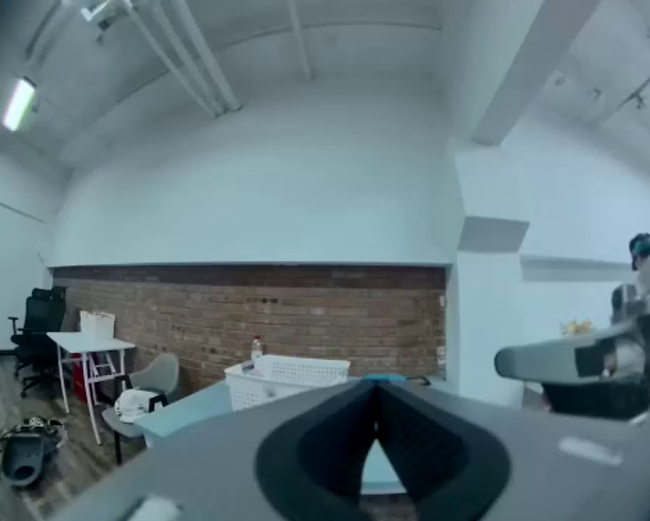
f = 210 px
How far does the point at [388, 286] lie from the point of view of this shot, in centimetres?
That's 120.0 centimetres.

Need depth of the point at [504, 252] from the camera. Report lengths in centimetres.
Maybe 91.5 centimetres.

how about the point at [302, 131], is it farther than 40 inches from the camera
Yep.

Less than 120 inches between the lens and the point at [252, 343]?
Yep.

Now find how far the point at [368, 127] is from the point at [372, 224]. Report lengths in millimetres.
approx 778 millimetres

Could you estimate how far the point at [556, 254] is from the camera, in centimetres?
Approximately 85.5 centimetres.

